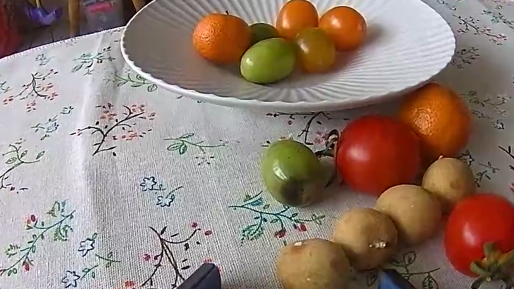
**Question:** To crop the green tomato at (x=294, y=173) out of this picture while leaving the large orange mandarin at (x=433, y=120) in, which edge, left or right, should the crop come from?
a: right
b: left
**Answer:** b

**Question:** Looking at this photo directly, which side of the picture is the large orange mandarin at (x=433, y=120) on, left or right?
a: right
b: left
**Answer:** a

